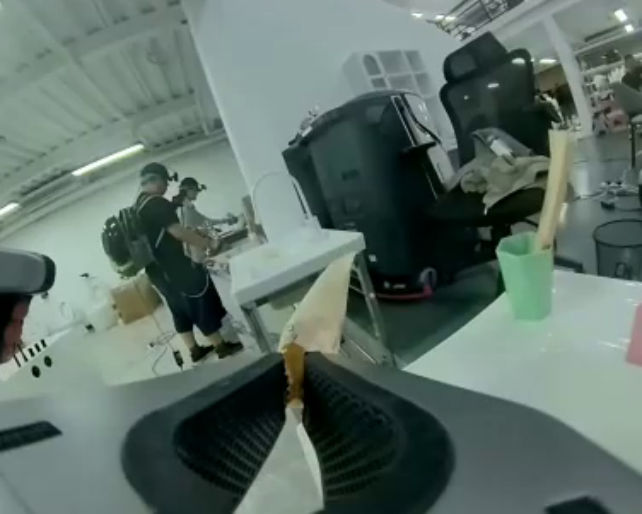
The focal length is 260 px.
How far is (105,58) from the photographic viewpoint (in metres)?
1.51

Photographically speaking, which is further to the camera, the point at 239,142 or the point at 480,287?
the point at 239,142

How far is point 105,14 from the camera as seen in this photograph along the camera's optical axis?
1055 millimetres

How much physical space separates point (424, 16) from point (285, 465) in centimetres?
842.5

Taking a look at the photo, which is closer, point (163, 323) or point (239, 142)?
point (239, 142)

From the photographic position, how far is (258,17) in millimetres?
1916

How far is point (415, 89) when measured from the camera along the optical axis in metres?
2.50

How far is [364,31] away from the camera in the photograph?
7.819ft

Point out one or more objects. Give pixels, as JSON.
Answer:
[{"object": "box", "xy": [316, 301]}]

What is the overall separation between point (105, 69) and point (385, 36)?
3217 mm

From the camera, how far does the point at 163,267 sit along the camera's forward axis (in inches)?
61.31

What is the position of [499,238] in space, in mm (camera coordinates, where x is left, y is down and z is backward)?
(-807, -67, -1054)

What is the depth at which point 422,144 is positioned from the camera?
1.14m

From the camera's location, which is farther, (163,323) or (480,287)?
(163,323)

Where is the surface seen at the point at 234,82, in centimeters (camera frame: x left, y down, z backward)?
(52.2, -106.8, -131.8)

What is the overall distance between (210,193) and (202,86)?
6.714ft

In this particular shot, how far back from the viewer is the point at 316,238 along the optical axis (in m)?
1.10

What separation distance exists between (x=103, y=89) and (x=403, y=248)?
335.8 centimetres
